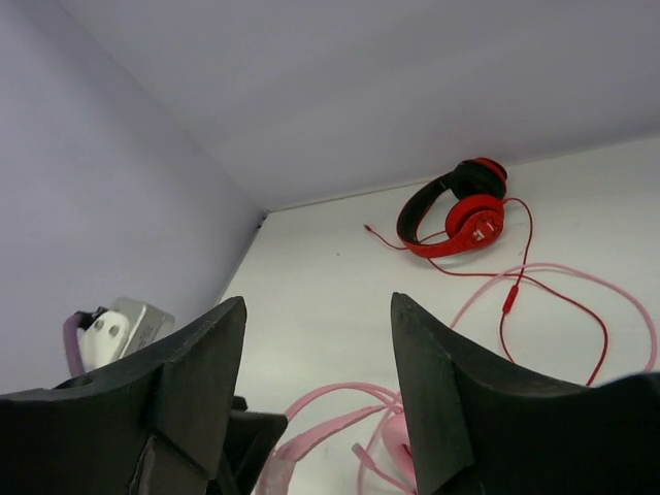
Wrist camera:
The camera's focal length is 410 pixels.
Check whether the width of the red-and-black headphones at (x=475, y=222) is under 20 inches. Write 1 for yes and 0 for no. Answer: 1
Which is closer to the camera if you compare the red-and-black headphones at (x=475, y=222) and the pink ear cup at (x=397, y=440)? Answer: Of the pink ear cup at (x=397, y=440) and the red-and-black headphones at (x=475, y=222), the one nearer the lens is the pink ear cup.
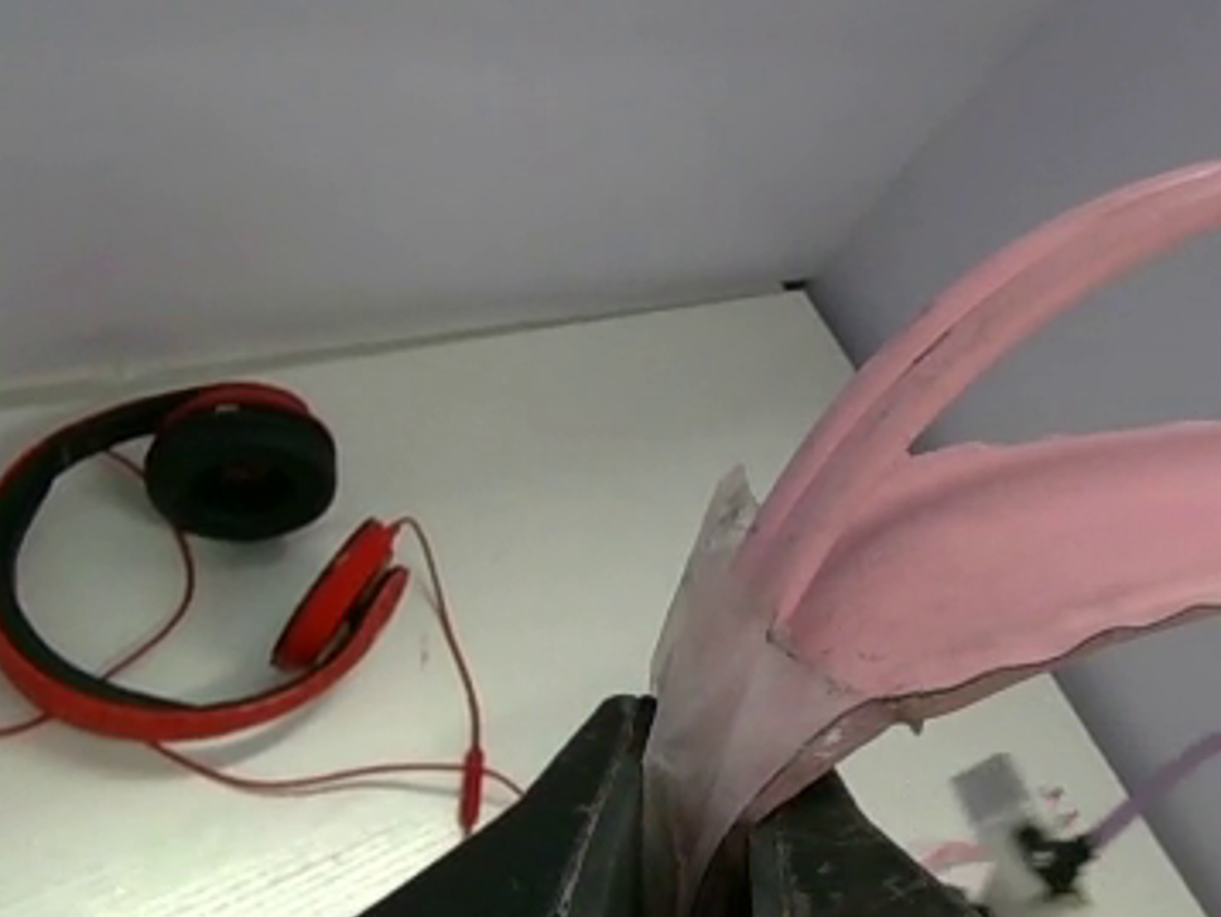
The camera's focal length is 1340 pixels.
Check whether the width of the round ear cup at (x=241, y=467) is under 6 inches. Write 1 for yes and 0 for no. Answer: 1
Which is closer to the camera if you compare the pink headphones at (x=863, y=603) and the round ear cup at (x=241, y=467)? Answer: Of the round ear cup at (x=241, y=467) and the pink headphones at (x=863, y=603), the one nearer the lens is the pink headphones.
